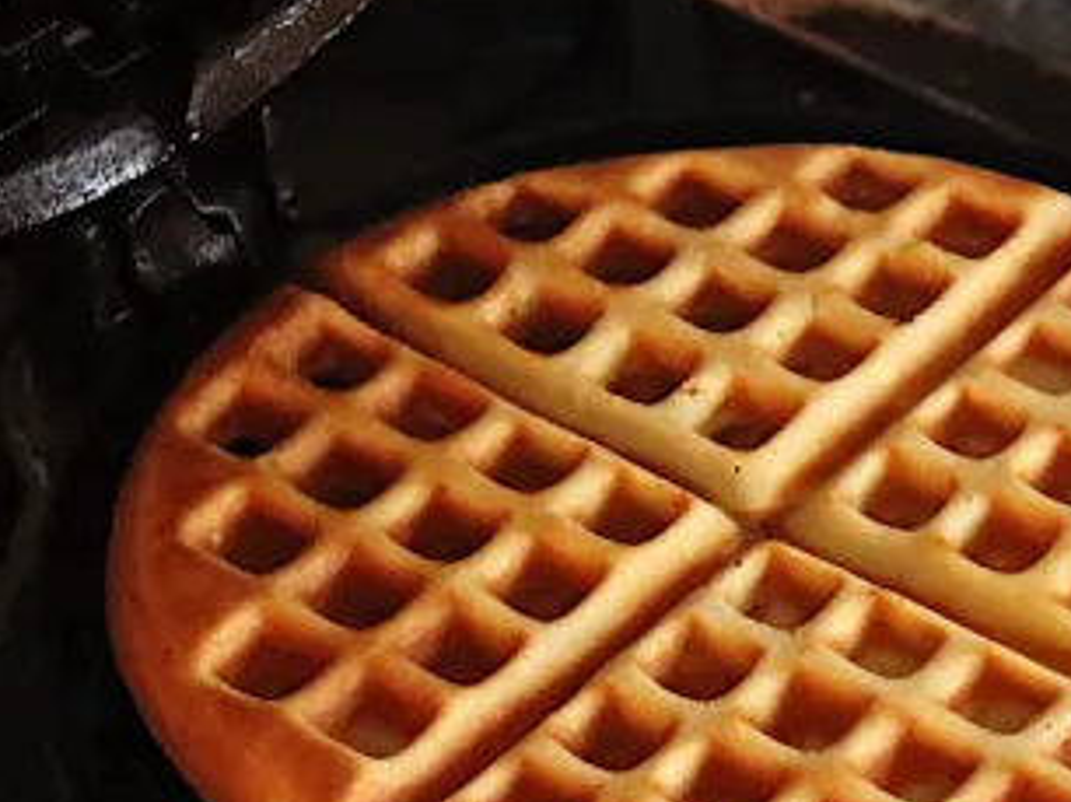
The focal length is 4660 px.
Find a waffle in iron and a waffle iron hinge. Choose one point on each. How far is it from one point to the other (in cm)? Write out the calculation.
Waffle in iron: pixel (775, 600), depth ≈ 66.5 cm
Waffle iron hinge: pixel (187, 229), depth ≈ 70.1 cm
Difference in the image plane ≈ 10.5 cm
Depth difference = 70.1 − 66.5 = 3.6 cm
Straight-line distance = √(difference in the image plane² + depth difference²) = √(10.5² + 3.6²) = 11.1 cm
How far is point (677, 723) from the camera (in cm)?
63.7
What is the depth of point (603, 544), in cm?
66.5
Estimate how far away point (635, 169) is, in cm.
73.6
